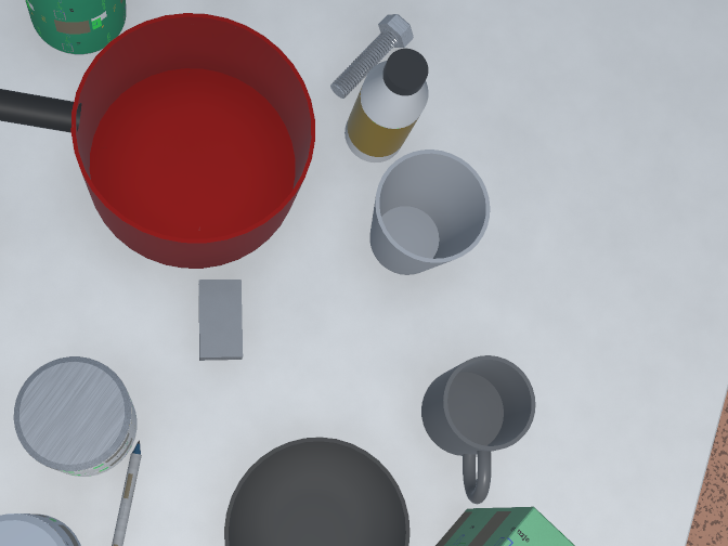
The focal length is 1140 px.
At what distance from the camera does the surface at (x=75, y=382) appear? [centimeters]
That's 73.9 centimetres.
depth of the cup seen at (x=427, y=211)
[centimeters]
About 90.8 centimetres.
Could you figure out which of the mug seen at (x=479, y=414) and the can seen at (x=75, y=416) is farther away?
The mug, by depth.
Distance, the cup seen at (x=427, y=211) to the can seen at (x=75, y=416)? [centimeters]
About 32.5 centimetres apart.
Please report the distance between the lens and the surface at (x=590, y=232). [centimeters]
It's about 93.5 centimetres away.
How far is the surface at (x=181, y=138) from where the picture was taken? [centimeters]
That's 89.3 centimetres.
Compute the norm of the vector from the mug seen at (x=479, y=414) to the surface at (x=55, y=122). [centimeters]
About 38.2 centimetres, straight-line.
